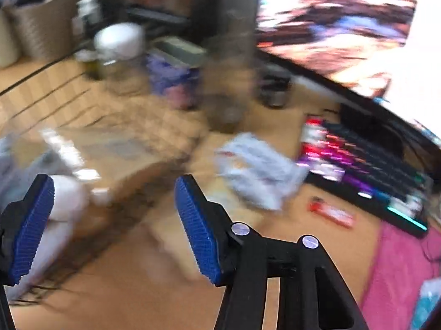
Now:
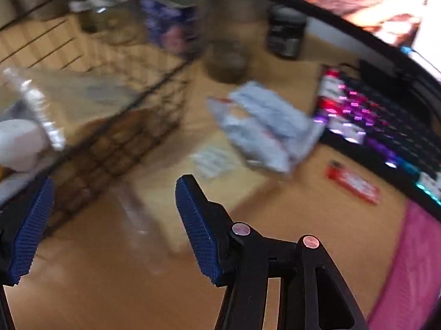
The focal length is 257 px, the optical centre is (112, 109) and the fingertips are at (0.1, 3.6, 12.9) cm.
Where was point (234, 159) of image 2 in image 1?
[233, 202]
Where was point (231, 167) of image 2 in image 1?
[232, 208]
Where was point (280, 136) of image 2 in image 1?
[271, 180]
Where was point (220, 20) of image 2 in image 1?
[218, 75]
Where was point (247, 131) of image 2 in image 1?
[245, 179]
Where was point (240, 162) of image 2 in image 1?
[239, 204]
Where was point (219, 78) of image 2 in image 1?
[218, 130]
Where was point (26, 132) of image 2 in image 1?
[67, 190]
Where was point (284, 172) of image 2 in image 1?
[274, 210]
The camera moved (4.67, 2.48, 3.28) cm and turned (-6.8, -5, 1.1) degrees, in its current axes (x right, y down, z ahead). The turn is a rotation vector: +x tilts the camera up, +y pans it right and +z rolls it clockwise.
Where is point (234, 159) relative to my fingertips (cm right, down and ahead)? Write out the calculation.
Same point in image 1: (233, 202)
Lens distortion: too large to triangulate
Depth by eye ≈ 21.5 cm
Right of the camera ≈ 11.3 cm
Down from the camera ≈ 4.6 cm
Offset = (right, down, depth) − fingertips = (11.3, 4.6, 21.5) − (0.1, 3.6, 12.9) = (11.2, 1.0, 8.6) cm
Would closing now pinch that exact spot? no
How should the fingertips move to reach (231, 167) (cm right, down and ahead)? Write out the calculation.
Same point in image 1: (232, 208)
Lens distortion: too large to triangulate
Depth by eye ≈ 21.1 cm
Right of the camera ≈ 10.8 cm
Down from the camera ≈ 5.2 cm
Offset = (right, down, depth) − fingertips = (10.8, 5.2, 21.1) − (0.1, 3.6, 12.9) = (10.7, 1.6, 8.2) cm
Would closing now pinch that exact spot? no
